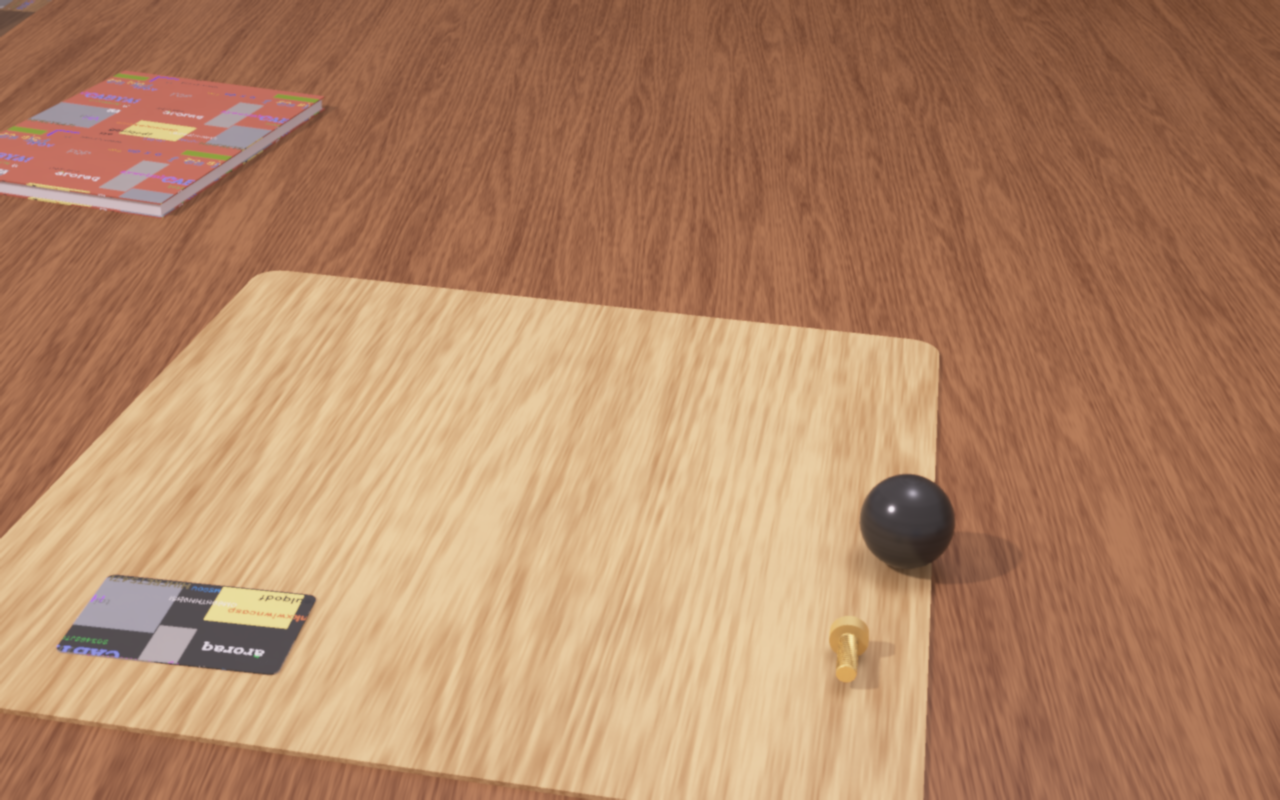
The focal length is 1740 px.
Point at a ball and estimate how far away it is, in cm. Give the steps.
Position in the image: (907, 521)
Edges: (859, 521), (954, 521)
Apparent span = 954 - 859 = 95 px
Physical span ~ 3.9 cm
Depth = focal length * physical span / apparent span = 1740 * 3.9 / 95 = 71.4 cm
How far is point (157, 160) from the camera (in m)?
1.12
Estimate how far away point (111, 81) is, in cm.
126.2
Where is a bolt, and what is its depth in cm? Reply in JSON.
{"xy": [848, 645], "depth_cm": 65.9}
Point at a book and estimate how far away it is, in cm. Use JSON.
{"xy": [145, 141], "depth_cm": 114.8}
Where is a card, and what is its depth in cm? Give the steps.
Position in the image: (189, 624)
Edges: (81, 613), (297, 635)
Apparent span = sqrt((297 - 81)**2 + (635 - 613)**2) = 217 px
Physical span ~ 8.6 cm
Depth = focal length * physical span / apparent span = 1740 * 8.6 / 217 = 69.0 cm
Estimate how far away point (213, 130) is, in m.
1.17
